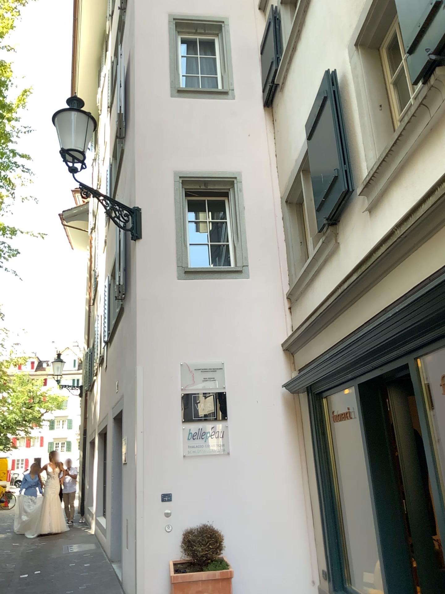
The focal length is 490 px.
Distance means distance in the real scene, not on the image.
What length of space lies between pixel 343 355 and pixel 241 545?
230 cm

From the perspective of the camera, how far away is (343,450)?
4.59m

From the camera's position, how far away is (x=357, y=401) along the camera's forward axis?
13.4ft

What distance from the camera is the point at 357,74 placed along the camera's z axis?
12.6 feet

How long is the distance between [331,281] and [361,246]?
668mm

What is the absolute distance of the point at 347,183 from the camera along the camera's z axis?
3758mm

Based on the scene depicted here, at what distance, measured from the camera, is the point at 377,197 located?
11.0 feet

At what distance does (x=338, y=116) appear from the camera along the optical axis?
4020mm

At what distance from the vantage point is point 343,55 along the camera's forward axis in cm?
402

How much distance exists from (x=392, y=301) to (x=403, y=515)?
1883 mm

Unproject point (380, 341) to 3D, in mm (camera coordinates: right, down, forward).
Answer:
(973, 284, 3068)

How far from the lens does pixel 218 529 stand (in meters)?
4.64

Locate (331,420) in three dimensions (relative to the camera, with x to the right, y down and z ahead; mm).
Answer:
(1020, 1176, 4668)

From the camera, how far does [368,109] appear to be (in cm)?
369

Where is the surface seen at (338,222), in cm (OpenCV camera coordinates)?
(96, -60, 411)
